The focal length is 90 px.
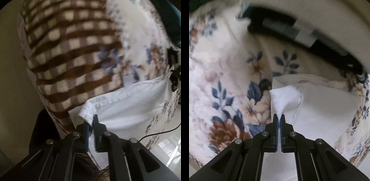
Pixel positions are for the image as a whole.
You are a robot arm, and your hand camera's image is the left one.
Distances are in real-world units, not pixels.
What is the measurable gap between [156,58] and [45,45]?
37.4 centimetres

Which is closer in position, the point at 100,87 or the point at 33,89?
the point at 100,87

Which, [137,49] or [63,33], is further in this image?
[137,49]

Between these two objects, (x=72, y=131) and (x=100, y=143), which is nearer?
(x=100, y=143)

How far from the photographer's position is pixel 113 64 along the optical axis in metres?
0.16

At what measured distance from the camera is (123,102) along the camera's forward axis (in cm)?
17.8

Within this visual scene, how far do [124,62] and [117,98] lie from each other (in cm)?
8.1

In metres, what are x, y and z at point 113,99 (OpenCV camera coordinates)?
(0.044, 0.017, 0.162)

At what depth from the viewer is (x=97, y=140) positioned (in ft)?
0.23

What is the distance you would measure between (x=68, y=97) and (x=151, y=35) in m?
0.38

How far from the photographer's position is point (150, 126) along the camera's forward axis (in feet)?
1.05

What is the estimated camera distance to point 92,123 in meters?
0.10

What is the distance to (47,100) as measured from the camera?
0.14 metres

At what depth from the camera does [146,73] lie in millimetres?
220

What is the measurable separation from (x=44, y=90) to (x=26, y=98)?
52.9 cm

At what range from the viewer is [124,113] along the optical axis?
188 millimetres

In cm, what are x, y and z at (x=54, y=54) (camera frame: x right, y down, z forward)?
(-5.6, -5.7, 11.7)
